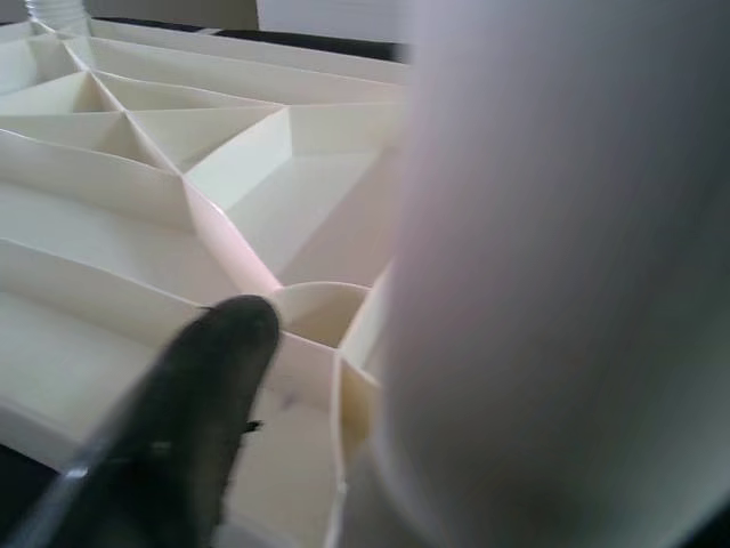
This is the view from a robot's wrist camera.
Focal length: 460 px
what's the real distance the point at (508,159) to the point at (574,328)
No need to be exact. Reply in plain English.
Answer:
Straight-line distance, the point at (508,159) to the point at (574,328): 0.03 m.
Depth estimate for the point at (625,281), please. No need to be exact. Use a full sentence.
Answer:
The point at (625,281) lies at roughly 0.06 m from the camera.
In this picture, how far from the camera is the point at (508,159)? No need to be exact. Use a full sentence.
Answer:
In this image, the depth of the point at (508,159) is roughly 0.07 m.
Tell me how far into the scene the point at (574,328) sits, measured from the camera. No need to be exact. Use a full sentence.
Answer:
As far as I can tell, the point at (574,328) is 0.07 m from the camera.
